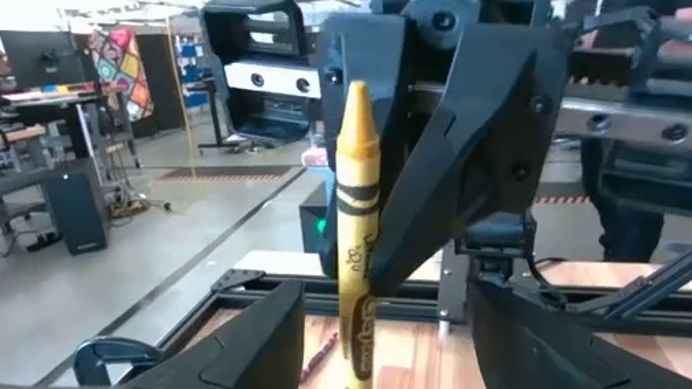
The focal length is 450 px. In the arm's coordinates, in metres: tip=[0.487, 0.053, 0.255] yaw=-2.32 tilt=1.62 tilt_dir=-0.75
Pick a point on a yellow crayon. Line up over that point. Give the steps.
Yellow crayon: pixel (354, 249)
Where the gripper would land: (393, 303)
Error right in the picture ~ -0.008 m
Error up in the picture ~ -0.012 m, after correcting for the viewing angle (in raw pixels, the point is above the landing spot)
Picture right, in the arm's axes = (cos(yaw), sin(yaw)) = (cos(-2.32), sin(-2.32)) = (-0.681, -0.732)
Picture up, in the arm's axes = (-sin(yaw), cos(yaw)) = (0.732, -0.681)
Move = error right * picture right + error up * picture up = -0.008 * (-0.681, -0.732) + (-0.012) * (0.732, -0.681) = (-0.003, 0.014) m
Goal = tip + move = (0.487, 0.053) + (-0.003, 0.014) = (0.484, 0.067) m
Length of the move = sqrt((-0.003)**2 + 0.014**2) = 0.014 m
Lined up before moving (within 0.02 m)? 0.014 < 0.02, so yes
